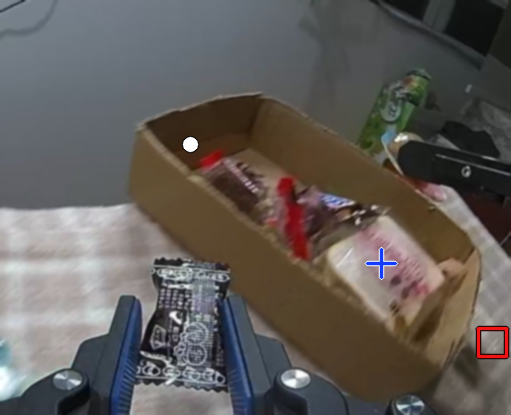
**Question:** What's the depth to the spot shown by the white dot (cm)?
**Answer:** 32.2

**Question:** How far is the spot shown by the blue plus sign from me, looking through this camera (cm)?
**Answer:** 24.7

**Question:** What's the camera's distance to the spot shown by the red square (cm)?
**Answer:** 29.9

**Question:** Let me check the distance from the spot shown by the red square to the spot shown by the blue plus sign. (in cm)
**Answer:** 17.9

